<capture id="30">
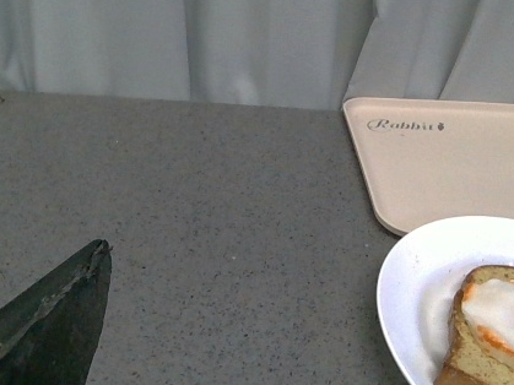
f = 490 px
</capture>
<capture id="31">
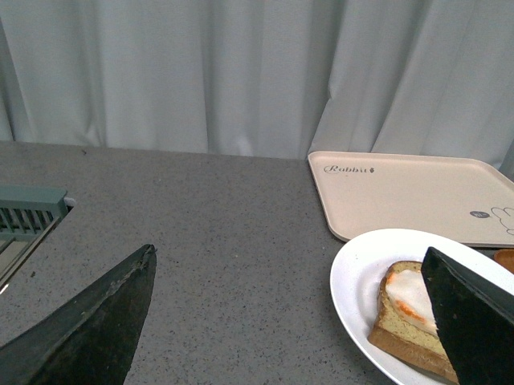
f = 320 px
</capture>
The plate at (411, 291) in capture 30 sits 37.1cm from the camera.
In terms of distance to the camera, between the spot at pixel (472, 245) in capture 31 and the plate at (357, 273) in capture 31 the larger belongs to the spot at pixel (472, 245) in capture 31.
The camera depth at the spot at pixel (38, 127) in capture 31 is 63.6cm.
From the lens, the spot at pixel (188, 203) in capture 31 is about 50.9cm away.
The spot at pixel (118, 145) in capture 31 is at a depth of 66.0cm.
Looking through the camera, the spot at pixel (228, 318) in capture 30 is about 36.8cm away.
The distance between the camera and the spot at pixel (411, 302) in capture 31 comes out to 32.1cm.
